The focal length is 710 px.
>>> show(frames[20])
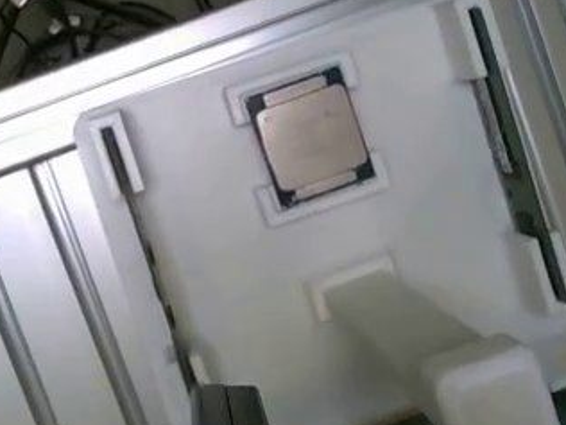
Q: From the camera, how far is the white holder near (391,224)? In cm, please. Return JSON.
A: {"answer_cm": 33.6}
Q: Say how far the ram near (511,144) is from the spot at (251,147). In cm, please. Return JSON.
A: {"answer_cm": 11.3}
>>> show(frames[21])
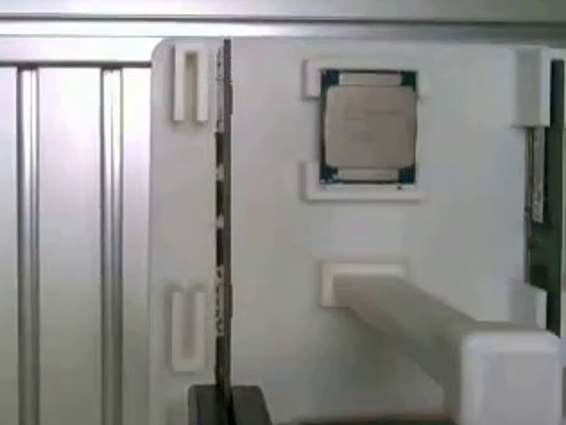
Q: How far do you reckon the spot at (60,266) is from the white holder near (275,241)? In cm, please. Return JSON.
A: {"answer_cm": 10.2}
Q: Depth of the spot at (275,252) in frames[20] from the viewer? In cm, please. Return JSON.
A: {"answer_cm": 32.7}
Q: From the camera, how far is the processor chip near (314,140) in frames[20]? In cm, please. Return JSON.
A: {"answer_cm": 31.1}
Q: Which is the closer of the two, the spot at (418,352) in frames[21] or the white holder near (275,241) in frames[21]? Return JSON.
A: {"answer": "spot at (418,352) in frames[21]"}
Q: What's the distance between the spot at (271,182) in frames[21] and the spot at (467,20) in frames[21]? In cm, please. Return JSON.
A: {"answer_cm": 12.7}
